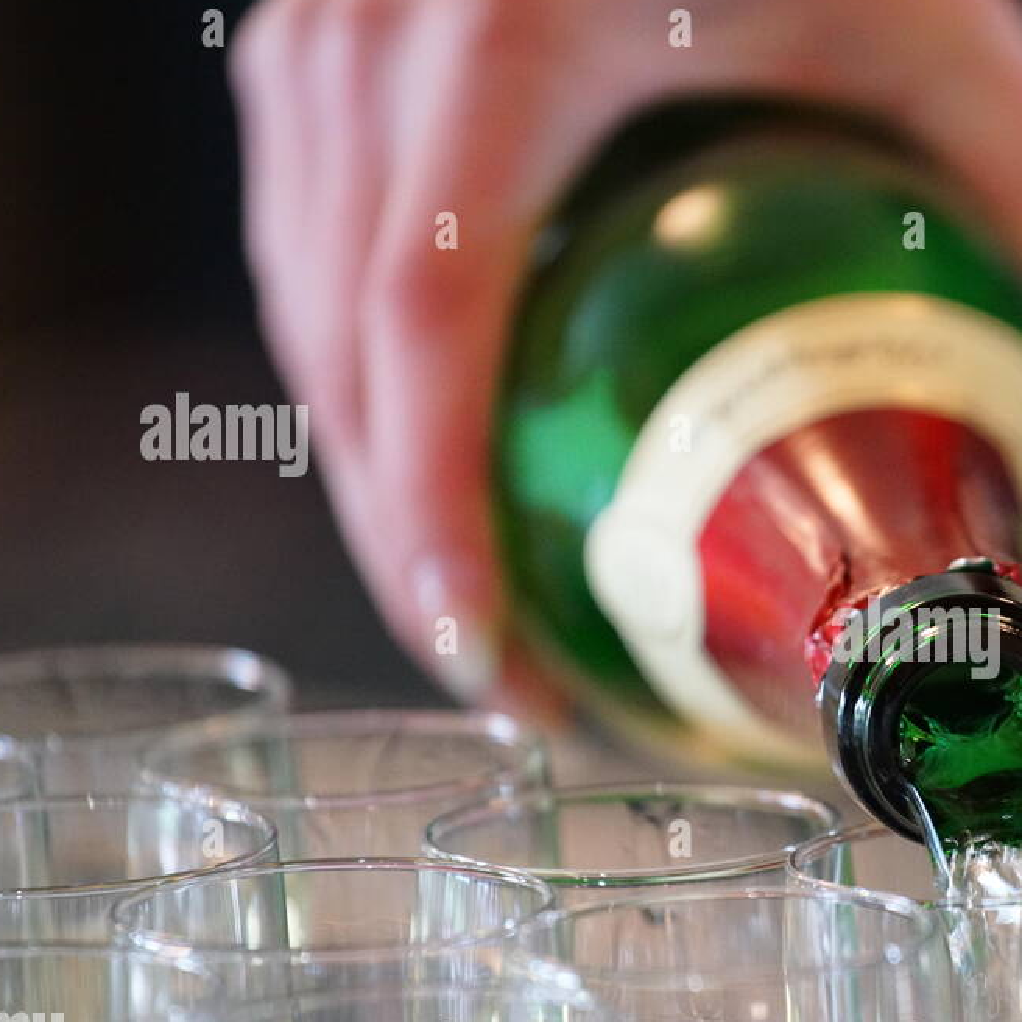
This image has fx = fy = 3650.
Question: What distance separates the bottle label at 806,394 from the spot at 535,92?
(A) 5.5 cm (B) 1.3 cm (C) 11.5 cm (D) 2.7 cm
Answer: C

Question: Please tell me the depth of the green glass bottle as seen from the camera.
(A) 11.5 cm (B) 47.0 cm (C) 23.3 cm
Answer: B

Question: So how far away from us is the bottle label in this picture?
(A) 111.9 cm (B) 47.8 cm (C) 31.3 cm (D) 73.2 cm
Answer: B

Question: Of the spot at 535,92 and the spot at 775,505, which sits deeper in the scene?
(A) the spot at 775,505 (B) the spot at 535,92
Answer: B

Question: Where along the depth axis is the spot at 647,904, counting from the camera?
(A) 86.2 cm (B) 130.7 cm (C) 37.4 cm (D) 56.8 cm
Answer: C

